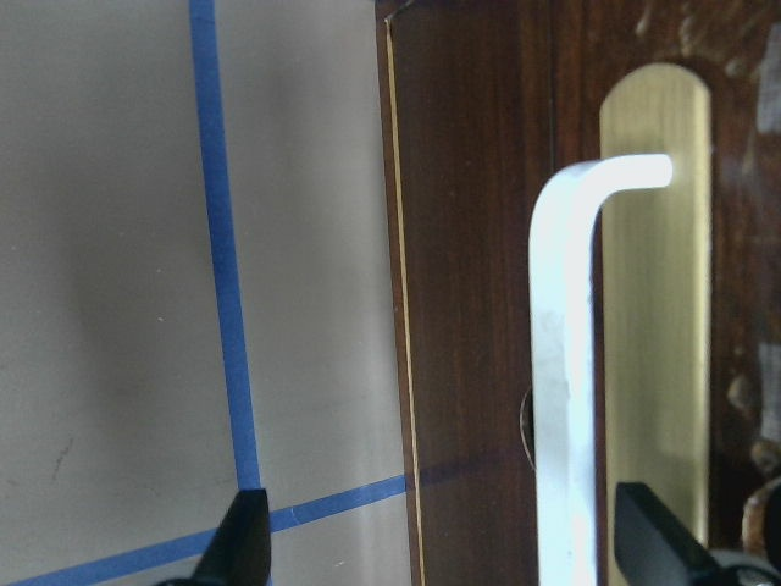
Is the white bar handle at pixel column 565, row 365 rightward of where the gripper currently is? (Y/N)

Y

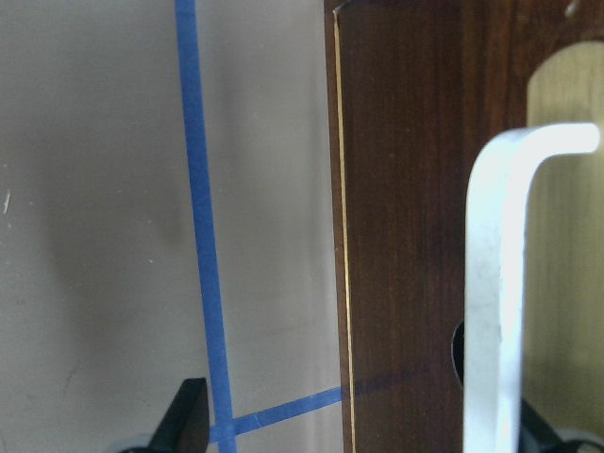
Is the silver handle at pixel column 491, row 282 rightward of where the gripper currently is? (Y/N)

Y

